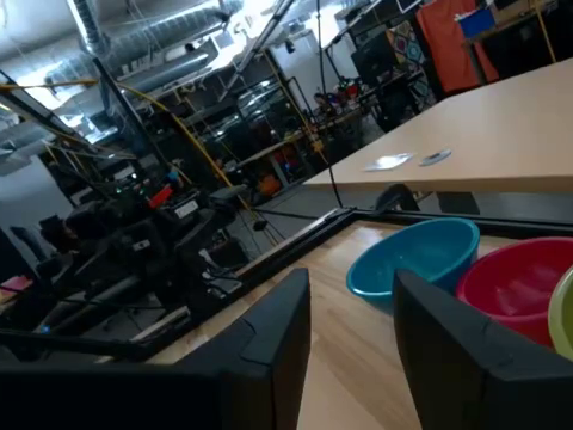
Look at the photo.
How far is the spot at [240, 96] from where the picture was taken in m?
Roughly 4.86 meters

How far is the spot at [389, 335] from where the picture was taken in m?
Roughly 0.41 meters

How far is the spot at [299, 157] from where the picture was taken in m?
Roughly 4.76 meters

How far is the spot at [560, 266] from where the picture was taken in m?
Roughly 0.32 meters

